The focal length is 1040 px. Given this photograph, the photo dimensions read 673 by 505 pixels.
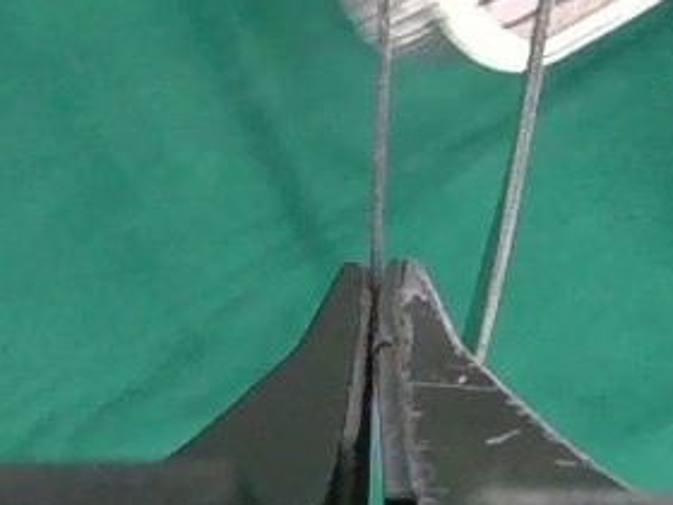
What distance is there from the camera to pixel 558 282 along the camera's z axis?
0.358 m

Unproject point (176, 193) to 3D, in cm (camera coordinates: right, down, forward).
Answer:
(-4.7, -1.8, 31.0)

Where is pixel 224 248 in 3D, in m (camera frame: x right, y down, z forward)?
(-0.033, -0.002, 0.316)

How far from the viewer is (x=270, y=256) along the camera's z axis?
321 mm

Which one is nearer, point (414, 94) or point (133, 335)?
point (133, 335)

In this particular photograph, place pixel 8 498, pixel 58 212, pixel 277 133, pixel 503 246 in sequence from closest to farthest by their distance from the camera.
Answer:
pixel 8 498
pixel 58 212
pixel 277 133
pixel 503 246

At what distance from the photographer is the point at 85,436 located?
30.4cm

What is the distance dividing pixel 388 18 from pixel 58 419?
15.8cm

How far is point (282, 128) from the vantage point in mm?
321

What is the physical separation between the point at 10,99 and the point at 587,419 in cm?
21.7

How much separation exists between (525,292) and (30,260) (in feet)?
0.528

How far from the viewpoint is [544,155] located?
355 mm

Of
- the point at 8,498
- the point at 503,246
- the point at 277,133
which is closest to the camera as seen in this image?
the point at 8,498

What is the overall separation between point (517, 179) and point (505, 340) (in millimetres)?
54

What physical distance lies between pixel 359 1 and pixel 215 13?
4.8 centimetres

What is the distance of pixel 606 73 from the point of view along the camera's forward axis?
0.363 m

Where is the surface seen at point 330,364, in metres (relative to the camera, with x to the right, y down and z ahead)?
(0.000, 0.011, 0.106)

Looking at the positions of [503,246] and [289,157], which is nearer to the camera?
[289,157]

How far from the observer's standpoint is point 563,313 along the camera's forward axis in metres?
0.359

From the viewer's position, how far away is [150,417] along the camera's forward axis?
31.0 cm

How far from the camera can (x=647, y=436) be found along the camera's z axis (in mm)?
373

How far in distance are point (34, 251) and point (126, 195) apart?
3.0cm
